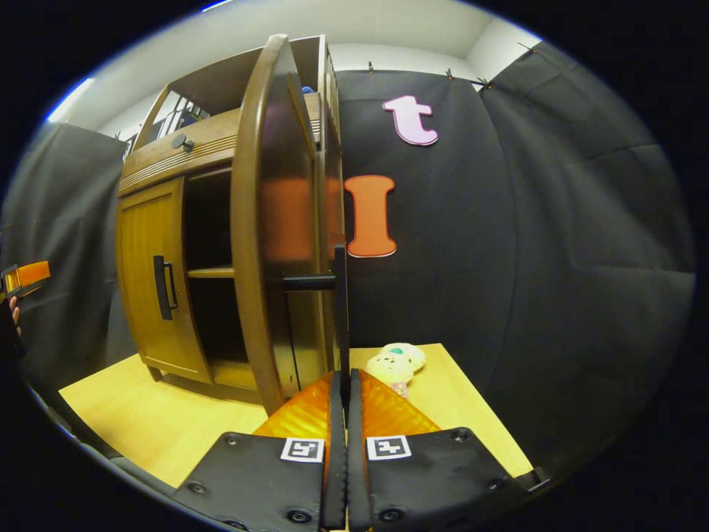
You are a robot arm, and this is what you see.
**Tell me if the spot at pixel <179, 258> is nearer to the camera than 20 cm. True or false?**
false

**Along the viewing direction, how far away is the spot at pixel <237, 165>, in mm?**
Around 81 mm.

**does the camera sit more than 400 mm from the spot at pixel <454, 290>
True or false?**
true

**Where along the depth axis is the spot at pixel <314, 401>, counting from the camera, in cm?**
About 9.4 cm.

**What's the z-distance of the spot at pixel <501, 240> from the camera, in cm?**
The camera is 72.7 cm from the spot at pixel <501, 240>.

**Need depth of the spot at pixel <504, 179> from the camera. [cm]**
Close to 70.3 cm.

